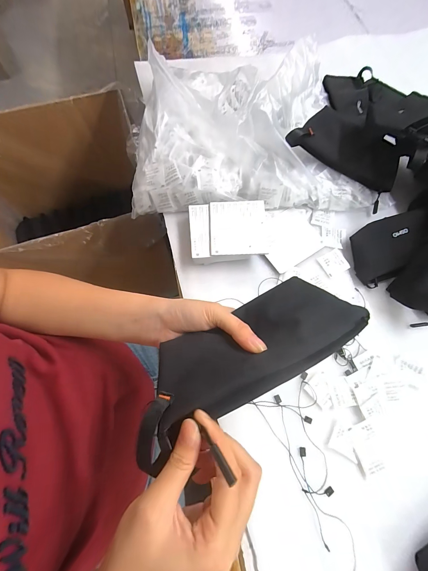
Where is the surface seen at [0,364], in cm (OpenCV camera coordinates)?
(-16.4, 6.0, 20.0)

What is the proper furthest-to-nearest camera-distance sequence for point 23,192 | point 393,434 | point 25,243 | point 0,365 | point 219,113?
1. point 23,192
2. point 25,243
3. point 219,113
4. point 393,434
5. point 0,365

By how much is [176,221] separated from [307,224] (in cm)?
23.2

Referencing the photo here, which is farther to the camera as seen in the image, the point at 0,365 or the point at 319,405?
the point at 319,405

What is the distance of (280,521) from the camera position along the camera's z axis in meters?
0.311

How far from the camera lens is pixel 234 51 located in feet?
2.181

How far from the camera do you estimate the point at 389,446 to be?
0.337 m

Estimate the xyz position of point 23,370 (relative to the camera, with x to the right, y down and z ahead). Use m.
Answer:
(-0.160, 0.071, 0.219)

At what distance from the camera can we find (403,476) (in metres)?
0.328

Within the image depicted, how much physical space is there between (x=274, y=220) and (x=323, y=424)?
31.9 cm

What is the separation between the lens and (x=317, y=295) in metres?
0.253

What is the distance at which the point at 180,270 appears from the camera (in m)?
0.433

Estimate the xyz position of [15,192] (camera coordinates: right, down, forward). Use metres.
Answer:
(-0.796, -0.370, 1.048)

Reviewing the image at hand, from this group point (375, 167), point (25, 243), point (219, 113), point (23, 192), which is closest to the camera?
point (219, 113)

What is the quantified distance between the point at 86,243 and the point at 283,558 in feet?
2.302

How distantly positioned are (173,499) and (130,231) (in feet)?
2.128

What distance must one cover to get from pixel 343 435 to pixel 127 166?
1.130 metres

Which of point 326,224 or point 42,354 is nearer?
point 42,354

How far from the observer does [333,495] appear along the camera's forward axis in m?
0.319

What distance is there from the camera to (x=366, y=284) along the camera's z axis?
419 millimetres

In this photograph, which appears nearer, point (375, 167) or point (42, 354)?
point (42, 354)

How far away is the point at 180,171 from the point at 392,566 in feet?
1.912

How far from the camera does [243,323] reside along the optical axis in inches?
9.33
